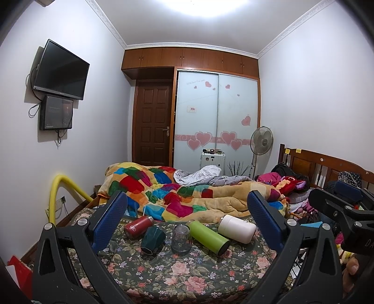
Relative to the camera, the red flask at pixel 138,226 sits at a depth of 445 mm.
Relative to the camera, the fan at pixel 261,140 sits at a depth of 1816 mm.
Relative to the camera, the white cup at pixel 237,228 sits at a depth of 423 mm.
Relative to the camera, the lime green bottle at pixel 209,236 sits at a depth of 409 mm.
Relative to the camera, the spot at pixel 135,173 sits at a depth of 1013 mm.
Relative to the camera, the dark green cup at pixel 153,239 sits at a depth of 381 mm.
